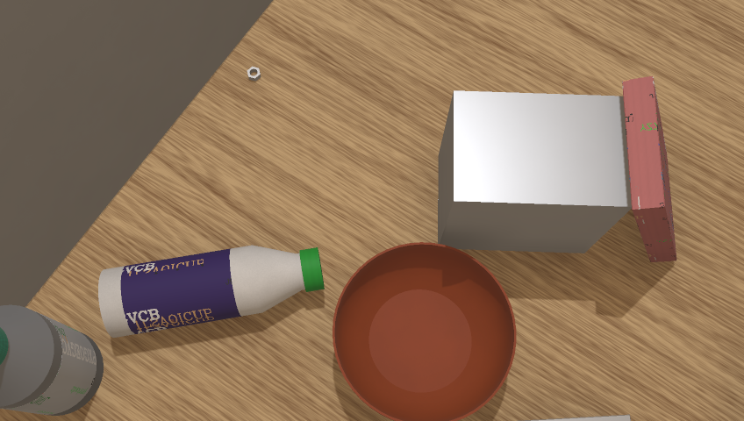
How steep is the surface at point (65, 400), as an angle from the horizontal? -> 90°
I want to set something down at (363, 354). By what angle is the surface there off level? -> 37°
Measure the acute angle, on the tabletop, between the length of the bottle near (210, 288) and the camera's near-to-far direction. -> 79°
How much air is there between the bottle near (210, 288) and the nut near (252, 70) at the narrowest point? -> 6 inches
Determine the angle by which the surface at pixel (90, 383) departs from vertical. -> 0°
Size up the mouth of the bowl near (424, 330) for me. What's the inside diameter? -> 5 inches
